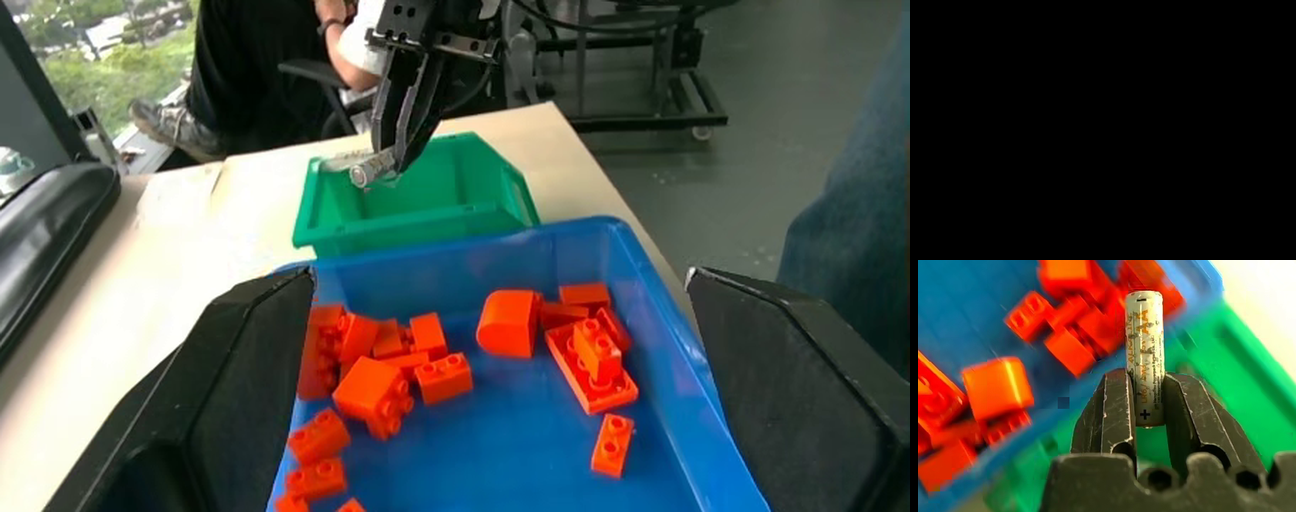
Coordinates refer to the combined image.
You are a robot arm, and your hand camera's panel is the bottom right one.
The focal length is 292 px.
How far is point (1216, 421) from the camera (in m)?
0.071
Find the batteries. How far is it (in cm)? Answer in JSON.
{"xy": [1144, 348], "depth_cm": 10.4}
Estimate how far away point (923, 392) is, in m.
0.177
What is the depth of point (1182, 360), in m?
0.195
